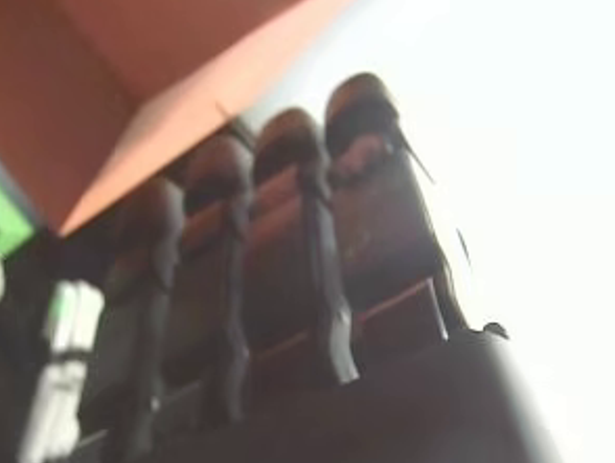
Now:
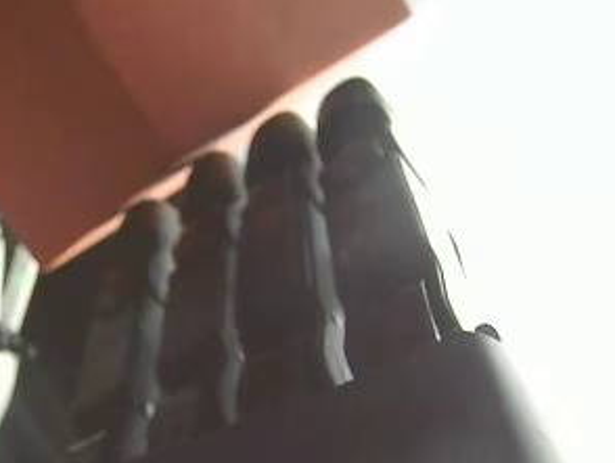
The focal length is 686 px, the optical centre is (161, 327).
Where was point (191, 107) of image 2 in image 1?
[163, 44]
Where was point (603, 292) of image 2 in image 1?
out of view
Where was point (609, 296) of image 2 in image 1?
out of view
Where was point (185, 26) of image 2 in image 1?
out of view
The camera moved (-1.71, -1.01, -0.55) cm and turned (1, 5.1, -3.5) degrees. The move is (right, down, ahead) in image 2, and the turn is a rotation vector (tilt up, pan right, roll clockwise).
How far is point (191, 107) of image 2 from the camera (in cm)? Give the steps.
Match in image 1: (163, 44)
Lens distortion: small
Corrected for the turn = (163, 44) rotated by (-1, -5.1, 3.5) degrees = (119, 56)
Parallax in x = 119 - 191 = -72 px
Pixels from centre = 119 - 161 = -42 px
Depth = (focal length * move right - pixels from centre * move ahead) / parallax = (686 * (-1.71) - (-42) * (-0.55)) / (-72) = (-1173.06 - 23.1) / (-72) = -1196.16 / (-72) = 16.6 cm
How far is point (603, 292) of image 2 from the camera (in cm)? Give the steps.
Match in image 1: out of view, so can't triangulate
Depth by eye ~ 57.4 cm
